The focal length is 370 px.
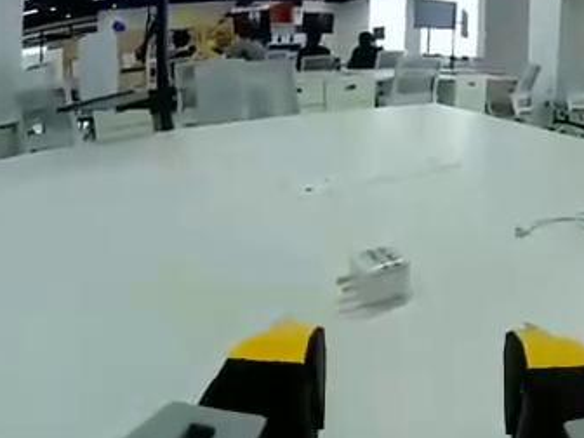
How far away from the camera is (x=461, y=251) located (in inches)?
13.51

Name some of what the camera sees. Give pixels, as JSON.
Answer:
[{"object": "white table", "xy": [87, 245]}]

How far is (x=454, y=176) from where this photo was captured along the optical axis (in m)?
0.536

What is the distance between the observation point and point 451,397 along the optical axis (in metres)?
0.195

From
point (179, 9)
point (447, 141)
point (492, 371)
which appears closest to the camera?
point (492, 371)

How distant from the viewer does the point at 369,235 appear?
39.7cm

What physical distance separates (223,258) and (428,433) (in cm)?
26.3

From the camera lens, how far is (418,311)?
275 mm

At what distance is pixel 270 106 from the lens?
157.2cm

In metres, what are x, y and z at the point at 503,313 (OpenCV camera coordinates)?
(0.160, 0.082, 0.251)

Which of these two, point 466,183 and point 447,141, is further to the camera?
point 447,141

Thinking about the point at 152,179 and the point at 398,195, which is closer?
the point at 398,195

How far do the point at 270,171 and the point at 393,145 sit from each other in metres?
0.277

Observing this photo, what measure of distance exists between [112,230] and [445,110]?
1.039m

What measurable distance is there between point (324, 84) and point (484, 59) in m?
2.691

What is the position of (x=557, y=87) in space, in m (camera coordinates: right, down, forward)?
(3.365, -1.643, 3.591)

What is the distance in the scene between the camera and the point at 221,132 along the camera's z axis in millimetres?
933

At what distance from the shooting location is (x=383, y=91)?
277.3cm
